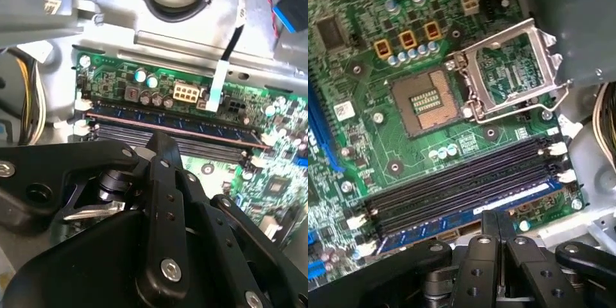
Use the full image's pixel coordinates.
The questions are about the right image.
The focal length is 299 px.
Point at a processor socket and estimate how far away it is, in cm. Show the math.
Position in the image: (430, 101)
Edges: (415, 74), (436, 129)
Span in the image = sqrt((436 - 415)^2 + (129 - 74)^2) = 59 px
Actual span: about 4.1 cm
Distance = focal length * actual span / span in the image = 299 * 4.1 / 59 = 20.8 cm
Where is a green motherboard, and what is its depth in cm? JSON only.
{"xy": [345, 67], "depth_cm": 21.1}
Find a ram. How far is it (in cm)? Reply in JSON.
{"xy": [465, 217], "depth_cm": 20.3}
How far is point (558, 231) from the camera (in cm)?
23.6
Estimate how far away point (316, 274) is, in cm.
22.1
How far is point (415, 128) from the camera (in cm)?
21.5
